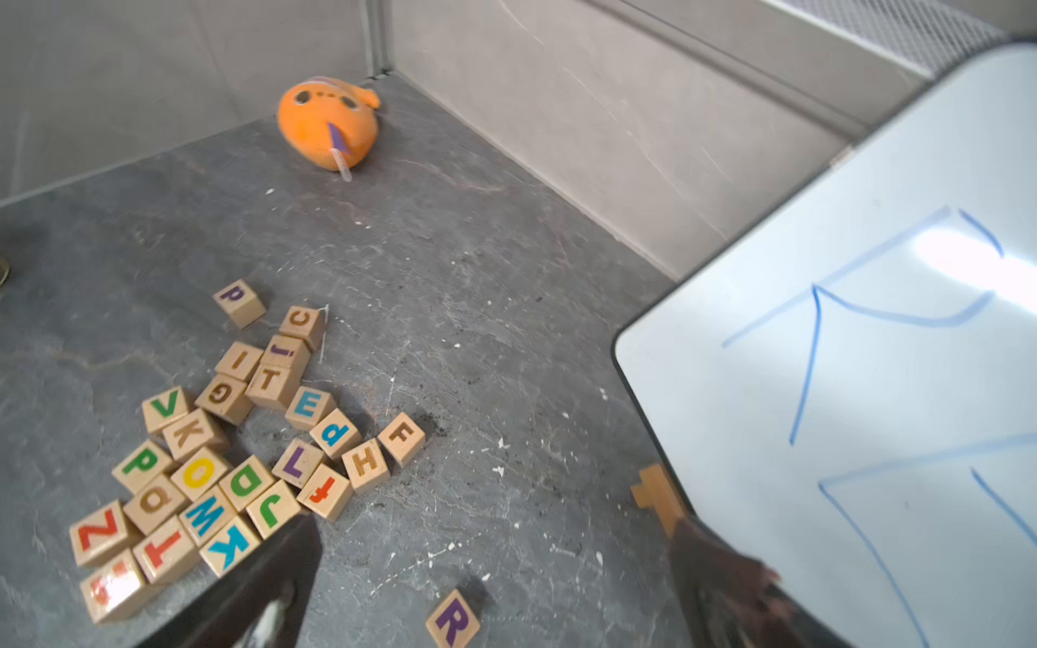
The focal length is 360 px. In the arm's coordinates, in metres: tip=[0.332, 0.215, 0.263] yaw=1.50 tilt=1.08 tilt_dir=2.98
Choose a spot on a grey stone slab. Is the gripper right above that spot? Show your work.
Grey stone slab: at (480, 293)
Where the gripper would land: (455, 575)
Gap right in the image ≈ 0.010 m
Gap up in the image ≈ 0.272 m
Image right, in the arm's axes = (cos(yaw), sin(yaw)) = (cos(1.50), sin(1.50)) = (0.071, 0.997)
Image up, in the arm's axes = (-sin(yaw), cos(yaw)) = (-0.997, 0.071)
Move = gap right · image right + gap up · image up = 0.010 · (0.071, 0.997) + 0.272 · (-0.997, 0.071) = (-0.270, 0.029) m
New position = tip + move = (0.332, 0.215) + (-0.270, 0.029) = (0.062, 0.244) m
Distance to move = √((-0.270)² + 0.029²) = 0.272 m
Lined up (within 0.02 m)? 0.272 ≥ 0.02, so no
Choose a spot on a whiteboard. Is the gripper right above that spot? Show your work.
Whiteboard: at (829, 372)
Where the gripper would land: (455, 575)
Gap right in the image ≈ 0.223 m
Gap up in the image ≈ 0.098 m
Image right, in the arm's axes = (cos(yaw), sin(yaw)) = (cos(1.50), sin(1.50)) = (0.071, 0.997)
Image up, in the arm's axes = (-sin(yaw), cos(yaw)) = (-0.997, 0.071)
Move = gap right · image right + gap up · image up = 0.223 · (0.071, 0.997) + 0.098 · (-0.997, 0.071) = (-0.082, 0.229) m
New position = tip + move = (0.332, 0.215) + (-0.082, 0.229) = (0.250, 0.444) m
Distance to move = √((-0.082)² + 0.229²) = 0.243 m
Lined up (within 0.02 m)? 0.243 ≥ 0.02, so no
